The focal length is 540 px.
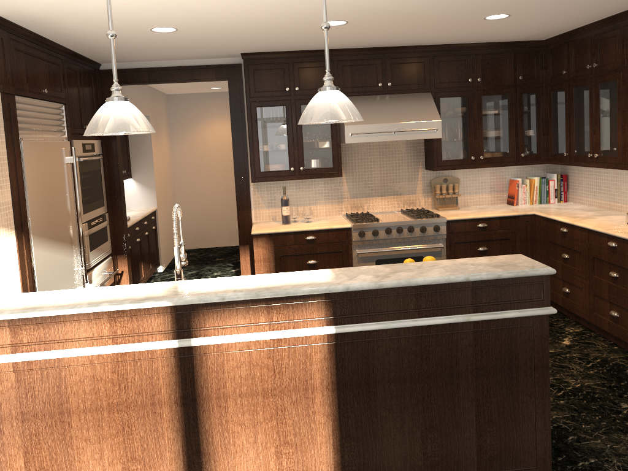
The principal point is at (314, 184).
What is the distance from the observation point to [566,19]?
446cm

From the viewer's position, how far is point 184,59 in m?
5.40

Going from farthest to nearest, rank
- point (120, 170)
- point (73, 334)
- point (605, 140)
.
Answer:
1. point (120, 170)
2. point (605, 140)
3. point (73, 334)

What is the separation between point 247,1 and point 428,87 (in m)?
2.61

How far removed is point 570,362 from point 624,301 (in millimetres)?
612

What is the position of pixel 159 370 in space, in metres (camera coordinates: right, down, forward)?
(-0.67, 0.80, 2.34)

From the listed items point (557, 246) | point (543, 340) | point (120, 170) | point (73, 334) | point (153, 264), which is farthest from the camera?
point (153, 264)

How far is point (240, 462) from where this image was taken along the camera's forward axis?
7.91ft

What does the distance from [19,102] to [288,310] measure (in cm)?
249

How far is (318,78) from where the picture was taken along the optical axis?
530cm

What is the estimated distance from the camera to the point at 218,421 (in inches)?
94.0

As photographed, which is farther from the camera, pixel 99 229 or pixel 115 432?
pixel 99 229

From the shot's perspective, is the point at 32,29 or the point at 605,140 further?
the point at 605,140

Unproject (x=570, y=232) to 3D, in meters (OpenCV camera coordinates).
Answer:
(2.22, 0.41, 4.69)

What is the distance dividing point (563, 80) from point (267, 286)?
4058 mm

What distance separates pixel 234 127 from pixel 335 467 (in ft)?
12.2

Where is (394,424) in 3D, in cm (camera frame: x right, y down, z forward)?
(37, 109, 246)

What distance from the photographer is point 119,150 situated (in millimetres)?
5523

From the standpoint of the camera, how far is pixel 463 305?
2.45 metres

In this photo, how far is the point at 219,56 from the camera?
17.4 ft

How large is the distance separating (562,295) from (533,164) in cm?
138

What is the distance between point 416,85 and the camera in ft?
17.7

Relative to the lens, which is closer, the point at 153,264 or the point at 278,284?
the point at 278,284
